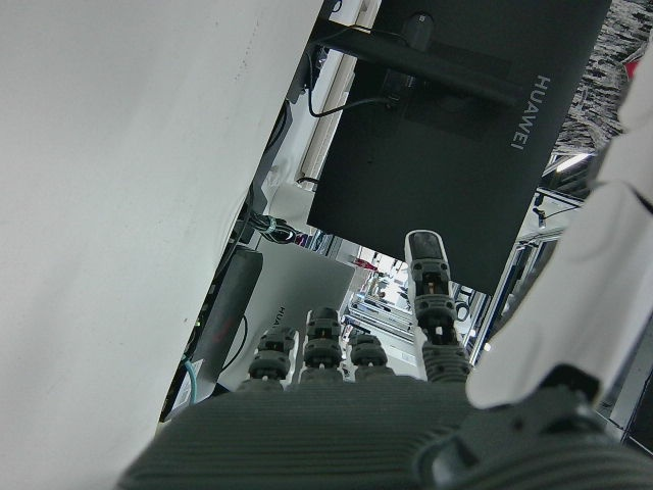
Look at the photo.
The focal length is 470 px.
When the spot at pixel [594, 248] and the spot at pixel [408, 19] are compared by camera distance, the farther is the spot at pixel [408, 19].
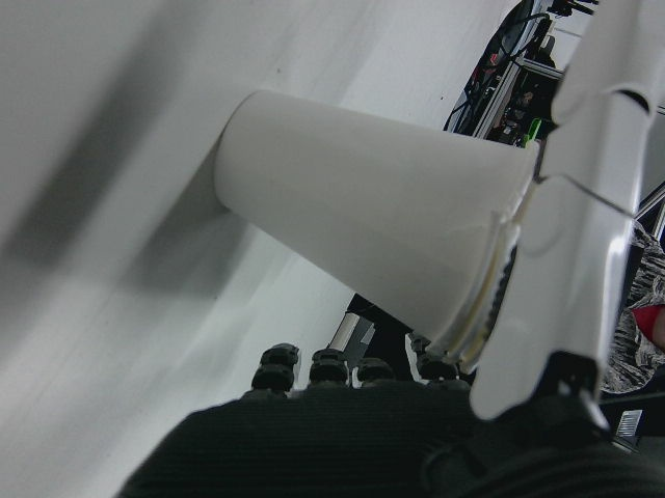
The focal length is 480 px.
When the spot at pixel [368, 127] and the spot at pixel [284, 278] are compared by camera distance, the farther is the spot at pixel [284, 278].
